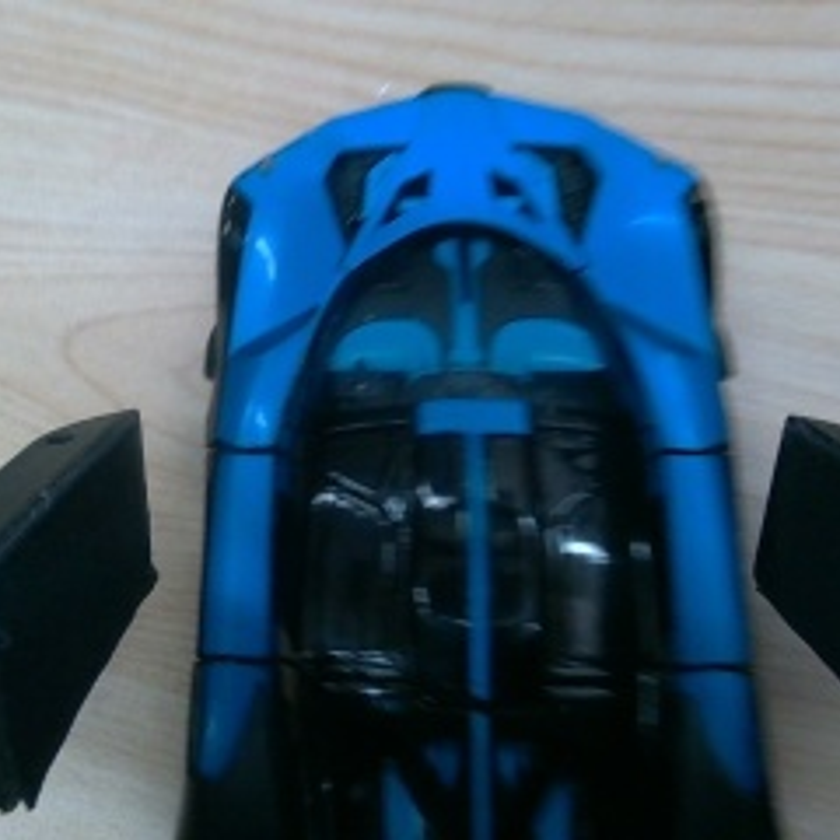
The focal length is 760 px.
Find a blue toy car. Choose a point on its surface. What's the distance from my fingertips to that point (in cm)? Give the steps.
Where the fingertips would meet: at (437, 463), depth ~ 11.2 cm
Blue toy car: at (474, 645), depth ~ 7.0 cm
Forward = object depth - fingertip depth = 7.0 - 11.2 = -4.2 cm
Right of the fingertips ~ 0.0 cm
Down from the fingertips ~ 1.4 cm
Straight-line distance = sqrt(forward**2 + right**2 + down**2) = sqrt((-4.2)**2 + 0.0**2 + 1.4**2) = 4.4 cm
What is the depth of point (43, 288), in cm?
13.2
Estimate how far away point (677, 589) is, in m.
0.073
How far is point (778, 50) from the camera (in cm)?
13.8
